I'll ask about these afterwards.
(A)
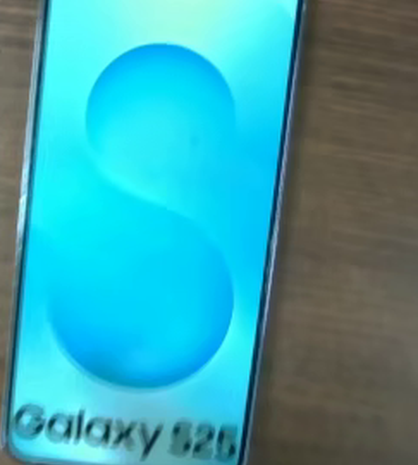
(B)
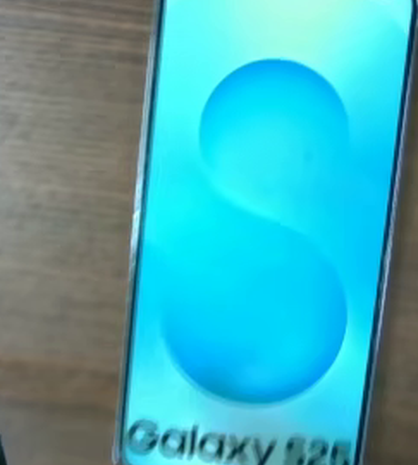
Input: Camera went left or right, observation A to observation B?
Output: left
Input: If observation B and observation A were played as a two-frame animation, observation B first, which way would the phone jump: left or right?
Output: left
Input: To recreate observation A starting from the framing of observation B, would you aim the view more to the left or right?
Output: right
